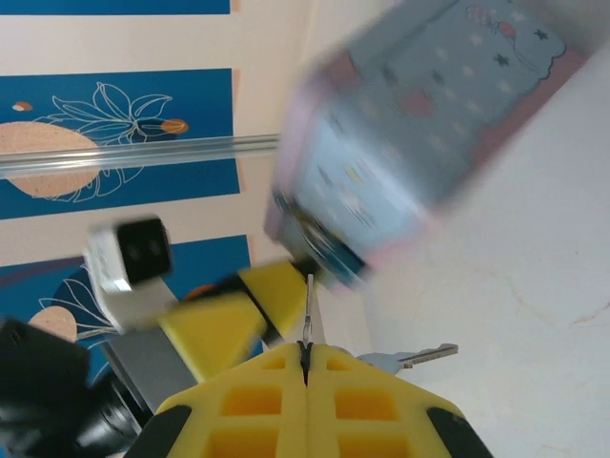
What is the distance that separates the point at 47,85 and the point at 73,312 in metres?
0.459

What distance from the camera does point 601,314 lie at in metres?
0.182

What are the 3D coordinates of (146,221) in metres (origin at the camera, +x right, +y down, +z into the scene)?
(-0.104, -0.005, 0.248)

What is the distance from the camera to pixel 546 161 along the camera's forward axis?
20.2cm

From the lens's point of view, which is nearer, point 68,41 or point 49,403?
point 49,403

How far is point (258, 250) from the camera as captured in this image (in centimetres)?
90.4

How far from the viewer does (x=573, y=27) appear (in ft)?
0.577

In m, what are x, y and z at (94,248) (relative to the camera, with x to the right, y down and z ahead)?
(-0.132, 0.012, 0.236)

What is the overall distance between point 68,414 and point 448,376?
11.51 inches

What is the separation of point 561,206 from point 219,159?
2.799ft

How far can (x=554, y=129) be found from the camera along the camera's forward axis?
0.195 meters

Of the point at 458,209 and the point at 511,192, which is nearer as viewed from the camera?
the point at 511,192

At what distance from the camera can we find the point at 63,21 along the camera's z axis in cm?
55.3

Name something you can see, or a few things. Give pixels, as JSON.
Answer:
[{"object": "key", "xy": [307, 305]}]

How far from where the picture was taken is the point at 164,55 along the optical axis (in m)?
0.652

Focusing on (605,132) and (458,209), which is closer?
(605,132)

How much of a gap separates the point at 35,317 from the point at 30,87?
1.523ft

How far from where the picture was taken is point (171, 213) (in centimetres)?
89.7
